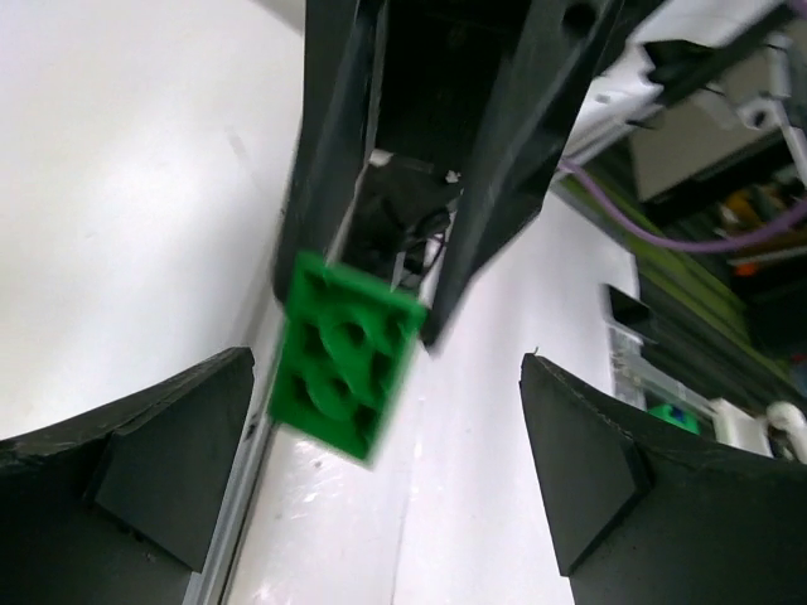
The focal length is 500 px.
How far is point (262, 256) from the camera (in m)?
0.496
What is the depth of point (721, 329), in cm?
335.8
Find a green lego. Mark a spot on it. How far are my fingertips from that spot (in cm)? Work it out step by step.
Where the fingertips would meet: pixel (383, 362), depth ≈ 14.9 cm
Green lego: pixel (351, 328), depth ≈ 12.5 cm
Forward = object depth − fingertip depth = 12.5 − 14.9 = -2.4 cm
Right of the fingertips ≈ -0.7 cm
Down from the fingertips ≈ -1.1 cm
Distance = √(forward² + right² + down²) = √((-2.4)² + (-0.7)² + (-1.1)²) = 2.7 cm
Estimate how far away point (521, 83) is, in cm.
11.3
